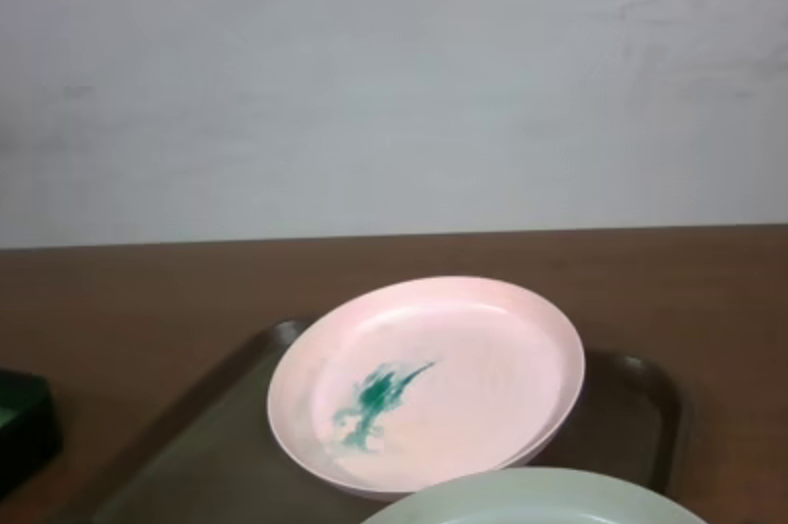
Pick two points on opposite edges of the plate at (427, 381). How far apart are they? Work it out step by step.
Actual size ≈ 19.6 cm
Opposite edges: (273, 426), (579, 339)
Apparent size = √((579 − 273)² + (426 − 339)²) = 318 px
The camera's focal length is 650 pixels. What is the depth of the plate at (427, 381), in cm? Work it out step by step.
Depth = focal length × actual size / apparent size = 650 × 19.6 / 318 = 40.1 cm
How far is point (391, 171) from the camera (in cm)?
62.6
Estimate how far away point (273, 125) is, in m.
0.630
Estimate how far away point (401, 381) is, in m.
0.422
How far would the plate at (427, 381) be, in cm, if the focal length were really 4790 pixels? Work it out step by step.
Depth = focal length × actual size / apparent size = 4790 × 19.6 / 318 = 295.2 cm
